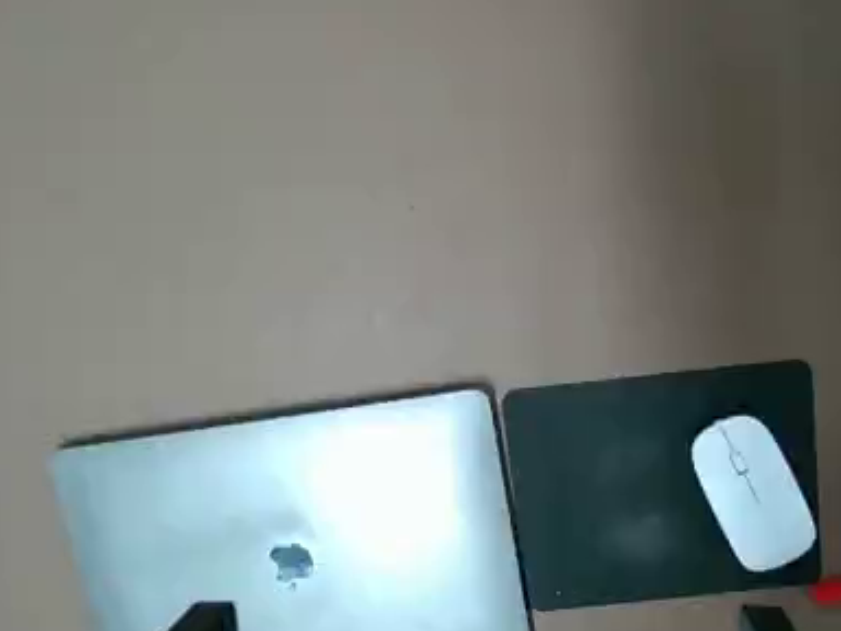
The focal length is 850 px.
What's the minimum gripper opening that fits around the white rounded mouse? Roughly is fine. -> 2 inches
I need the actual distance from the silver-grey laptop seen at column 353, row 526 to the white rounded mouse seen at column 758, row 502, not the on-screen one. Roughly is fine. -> 11 inches
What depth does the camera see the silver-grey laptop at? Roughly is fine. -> 23 inches
